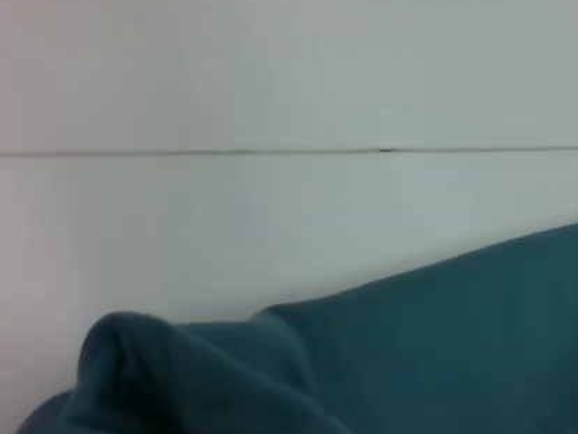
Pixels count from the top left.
| closest between pixel <144, 226> and pixel <531, 134> | Pixel <144, 226>. |
| measured depth of pixel <541, 346> | 0.460 metres. |
| pixel <140, 10> distance to camera | 0.510 metres. |
| Euclidean pixel <531, 134>–pixel <541, 346> | 0.215 metres. |
